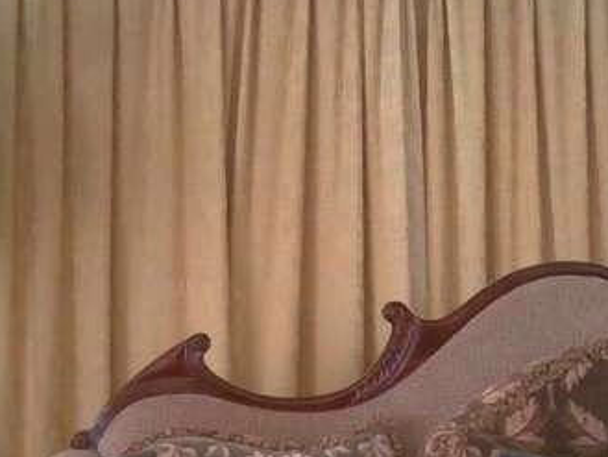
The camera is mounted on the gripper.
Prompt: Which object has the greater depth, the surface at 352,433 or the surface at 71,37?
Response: The surface at 71,37.

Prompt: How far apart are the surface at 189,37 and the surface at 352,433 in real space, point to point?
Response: 1.50 m.

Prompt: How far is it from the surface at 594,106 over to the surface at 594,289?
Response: 0.95 m.

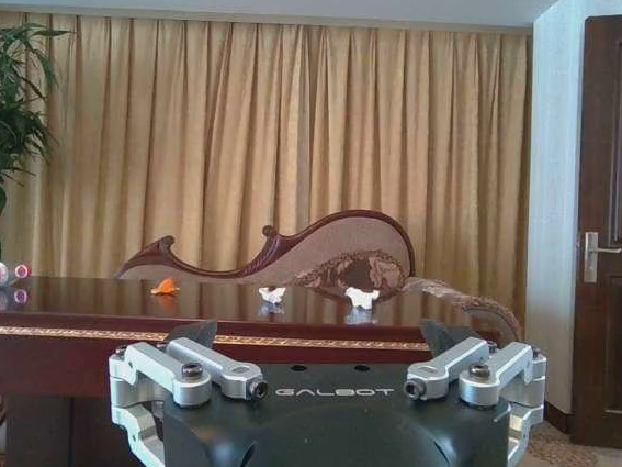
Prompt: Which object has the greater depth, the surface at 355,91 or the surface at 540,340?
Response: The surface at 355,91.

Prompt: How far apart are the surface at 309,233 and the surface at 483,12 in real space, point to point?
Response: 1.68 m.

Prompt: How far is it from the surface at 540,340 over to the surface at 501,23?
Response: 1.94 m.

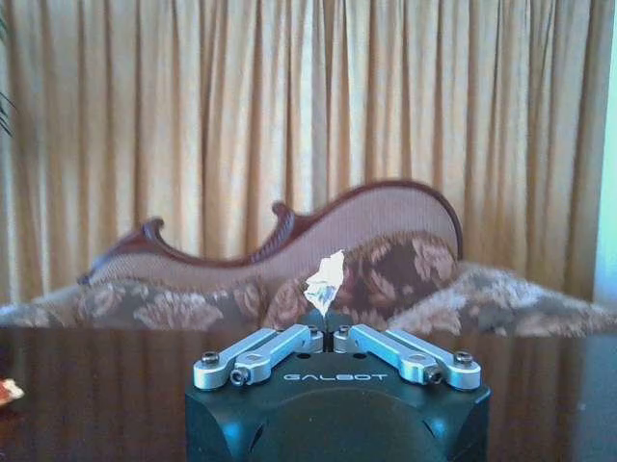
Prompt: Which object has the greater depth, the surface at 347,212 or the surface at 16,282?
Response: The surface at 16,282.

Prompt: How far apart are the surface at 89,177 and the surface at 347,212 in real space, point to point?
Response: 1.55 m.

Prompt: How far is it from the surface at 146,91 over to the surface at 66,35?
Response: 0.54 m.

